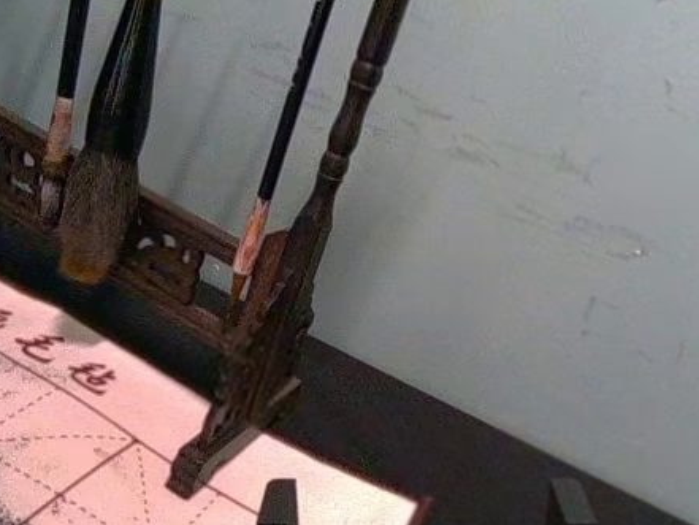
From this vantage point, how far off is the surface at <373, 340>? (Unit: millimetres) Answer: The camera is 435 mm from the surface at <373, 340>.
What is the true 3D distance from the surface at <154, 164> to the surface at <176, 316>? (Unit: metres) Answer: It comes to 0.179 m.
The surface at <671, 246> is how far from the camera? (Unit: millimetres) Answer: It's 352 mm away.
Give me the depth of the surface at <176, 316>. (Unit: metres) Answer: It's roughly 0.323 m from the lens.
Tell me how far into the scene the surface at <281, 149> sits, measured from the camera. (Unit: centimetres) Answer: I'd say 26.9 cm.
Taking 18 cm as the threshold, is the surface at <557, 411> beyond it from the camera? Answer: Yep
